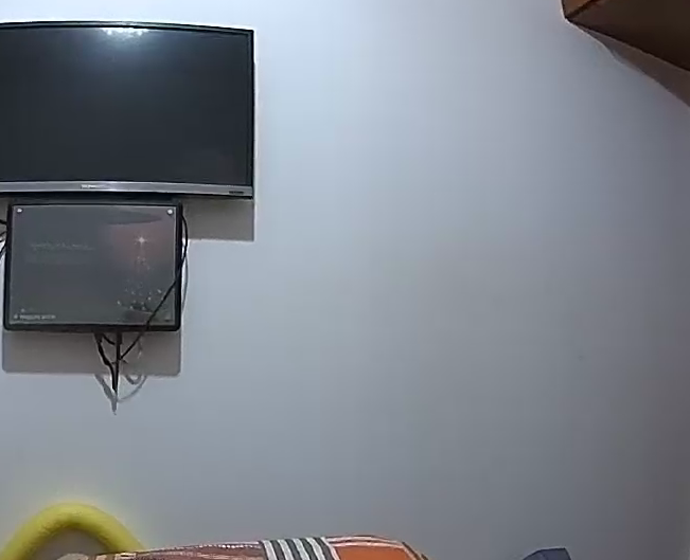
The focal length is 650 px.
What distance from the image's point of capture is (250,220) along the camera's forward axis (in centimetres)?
156.1

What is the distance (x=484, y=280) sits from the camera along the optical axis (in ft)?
5.840

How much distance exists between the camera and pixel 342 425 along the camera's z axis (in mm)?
1596

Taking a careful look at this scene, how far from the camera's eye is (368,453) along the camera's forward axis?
1613mm

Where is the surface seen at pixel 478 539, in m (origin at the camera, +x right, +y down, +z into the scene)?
(0.401, 0.705, 1.715)

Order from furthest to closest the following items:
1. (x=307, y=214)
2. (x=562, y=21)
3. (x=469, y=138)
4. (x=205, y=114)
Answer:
(x=562, y=21) > (x=469, y=138) > (x=307, y=214) > (x=205, y=114)

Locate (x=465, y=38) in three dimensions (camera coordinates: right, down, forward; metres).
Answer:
(0.383, -0.728, 1.845)

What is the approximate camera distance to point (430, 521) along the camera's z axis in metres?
1.664

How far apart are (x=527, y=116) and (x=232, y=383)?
3.874 feet

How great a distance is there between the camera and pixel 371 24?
5.700 ft

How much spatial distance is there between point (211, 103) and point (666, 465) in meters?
1.831

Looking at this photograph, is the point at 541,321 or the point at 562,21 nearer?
the point at 541,321

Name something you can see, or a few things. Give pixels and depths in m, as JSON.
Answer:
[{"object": "TV", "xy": [99, 113], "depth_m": 1.385}]

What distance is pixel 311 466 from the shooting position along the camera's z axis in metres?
1.558

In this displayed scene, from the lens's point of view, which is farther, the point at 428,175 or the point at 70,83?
the point at 428,175

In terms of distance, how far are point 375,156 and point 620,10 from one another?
1.038 meters

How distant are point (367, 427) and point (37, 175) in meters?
0.998

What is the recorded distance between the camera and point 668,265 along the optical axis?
6.792 feet
